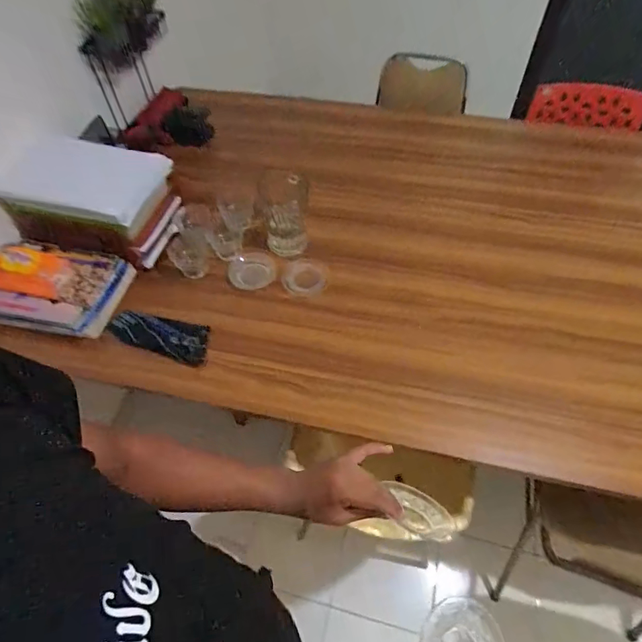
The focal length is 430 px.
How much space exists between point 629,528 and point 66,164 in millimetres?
1885

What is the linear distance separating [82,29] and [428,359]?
1448mm

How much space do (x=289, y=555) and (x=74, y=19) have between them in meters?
1.904

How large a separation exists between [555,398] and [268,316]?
68.4cm

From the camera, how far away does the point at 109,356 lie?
40.47 inches

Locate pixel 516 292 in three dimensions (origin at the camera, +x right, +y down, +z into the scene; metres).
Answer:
(0.526, -0.077, 1.164)

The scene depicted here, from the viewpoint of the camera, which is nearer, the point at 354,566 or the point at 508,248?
the point at 508,248

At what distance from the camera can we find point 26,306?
3.409 feet

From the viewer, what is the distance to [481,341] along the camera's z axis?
3.411 feet

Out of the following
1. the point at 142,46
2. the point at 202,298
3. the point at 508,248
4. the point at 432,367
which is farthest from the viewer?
the point at 142,46

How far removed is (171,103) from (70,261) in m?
0.880

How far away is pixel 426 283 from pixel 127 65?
132.2 centimetres

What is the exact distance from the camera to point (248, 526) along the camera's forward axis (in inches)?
63.04

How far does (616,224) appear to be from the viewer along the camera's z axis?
136.2 cm

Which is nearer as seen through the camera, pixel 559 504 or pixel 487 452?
pixel 487 452

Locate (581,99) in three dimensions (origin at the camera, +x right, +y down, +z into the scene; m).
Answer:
(1.019, -0.869, 1.697)

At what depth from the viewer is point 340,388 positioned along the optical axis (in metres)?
0.952

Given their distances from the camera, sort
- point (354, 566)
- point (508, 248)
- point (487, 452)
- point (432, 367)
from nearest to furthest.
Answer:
1. point (487, 452)
2. point (432, 367)
3. point (508, 248)
4. point (354, 566)

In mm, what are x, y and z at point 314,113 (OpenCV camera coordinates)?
(-26, -850, 1772)

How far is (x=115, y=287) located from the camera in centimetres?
110.1

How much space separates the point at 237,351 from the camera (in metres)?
1.027

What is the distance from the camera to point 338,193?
1352 mm

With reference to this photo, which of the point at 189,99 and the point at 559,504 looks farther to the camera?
the point at 189,99
